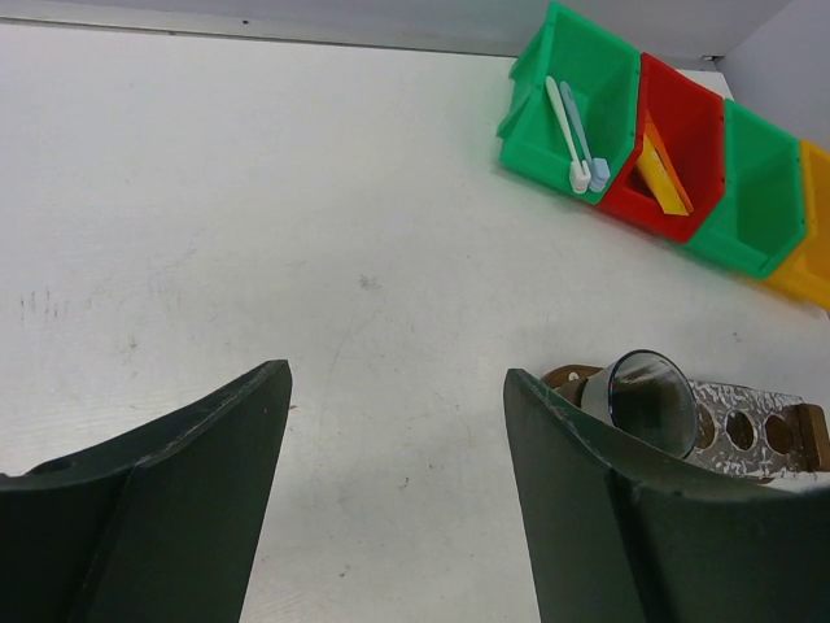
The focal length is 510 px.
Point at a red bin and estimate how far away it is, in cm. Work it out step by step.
Position in the image: (687, 113)
Opposite edges: (651, 232), (694, 83)
Size in the image = sqrt((694 - 651)^2 + (232 - 83)^2) = 155 px
Physical size: about 18.4 cm
Distance = focal length * physical size / size in the image = 510 * 18.4 / 155 = 60.5 cm
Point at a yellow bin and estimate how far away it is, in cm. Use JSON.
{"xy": [802, 278], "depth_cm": 60.3}
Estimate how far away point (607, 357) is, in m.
0.526
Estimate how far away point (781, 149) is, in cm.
62.8
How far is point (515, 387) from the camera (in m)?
0.137
